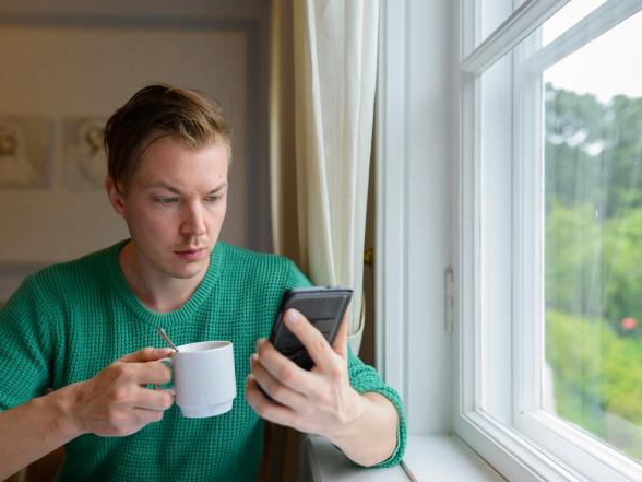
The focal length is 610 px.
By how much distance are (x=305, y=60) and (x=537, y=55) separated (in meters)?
0.48

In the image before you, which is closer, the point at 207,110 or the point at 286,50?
the point at 207,110

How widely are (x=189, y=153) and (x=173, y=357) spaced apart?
443 millimetres

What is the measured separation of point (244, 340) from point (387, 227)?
0.39 m

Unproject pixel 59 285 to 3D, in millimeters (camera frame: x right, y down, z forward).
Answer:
(-553, 95, 1272)

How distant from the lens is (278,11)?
2.20 m

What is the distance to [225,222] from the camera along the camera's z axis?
14.6ft

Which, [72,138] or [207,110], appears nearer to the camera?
[207,110]

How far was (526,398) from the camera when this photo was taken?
1117 millimetres

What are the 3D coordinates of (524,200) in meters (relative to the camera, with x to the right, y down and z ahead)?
(0.38, -0.07, 1.14)

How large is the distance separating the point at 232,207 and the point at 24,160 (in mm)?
1502

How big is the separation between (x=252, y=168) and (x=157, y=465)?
338cm

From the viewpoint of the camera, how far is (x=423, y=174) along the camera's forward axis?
1.29 metres

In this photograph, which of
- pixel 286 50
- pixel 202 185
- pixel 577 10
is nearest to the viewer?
pixel 577 10

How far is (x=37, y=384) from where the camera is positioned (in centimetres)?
122

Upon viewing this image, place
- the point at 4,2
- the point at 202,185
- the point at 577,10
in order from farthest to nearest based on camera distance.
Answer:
the point at 4,2 → the point at 202,185 → the point at 577,10

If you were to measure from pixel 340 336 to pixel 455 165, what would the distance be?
590 mm

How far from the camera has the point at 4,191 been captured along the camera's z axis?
428 cm

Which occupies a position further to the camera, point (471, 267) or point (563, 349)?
point (471, 267)

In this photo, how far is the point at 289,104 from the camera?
1.85 m

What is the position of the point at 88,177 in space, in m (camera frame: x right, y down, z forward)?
(-1.67, -0.46, 4.33)

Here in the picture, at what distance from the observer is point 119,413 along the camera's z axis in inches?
34.3

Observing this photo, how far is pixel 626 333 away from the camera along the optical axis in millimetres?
804
